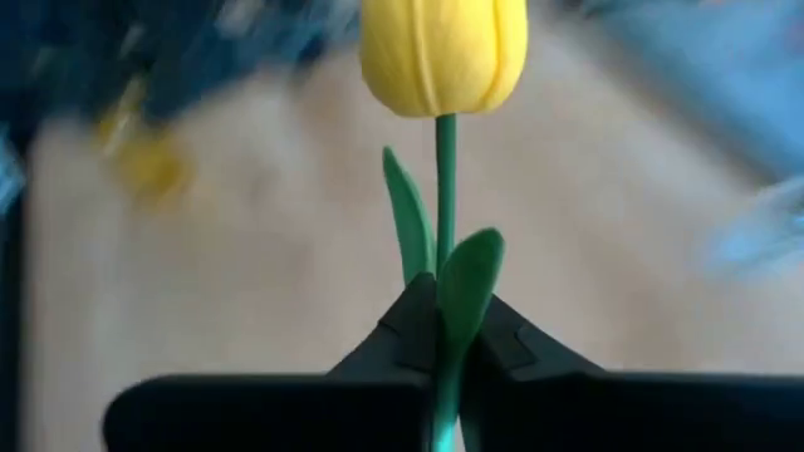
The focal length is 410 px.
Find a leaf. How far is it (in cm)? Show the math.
Location: (479, 265)
Endpoints: (446, 343), (483, 230)
Size in pixels = √((483 − 446)² + (343 − 230)²) = 119 px
Actual size ≈ 2.4 cm
Distance = focal length × actual size ÷ size in pixels = 410 × 2.4 ÷ 119 = 8.3 cm
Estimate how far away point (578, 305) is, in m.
0.324
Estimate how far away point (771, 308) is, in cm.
31.7
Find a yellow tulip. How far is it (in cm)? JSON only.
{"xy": [442, 45], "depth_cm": 9.0}
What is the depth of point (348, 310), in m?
0.330
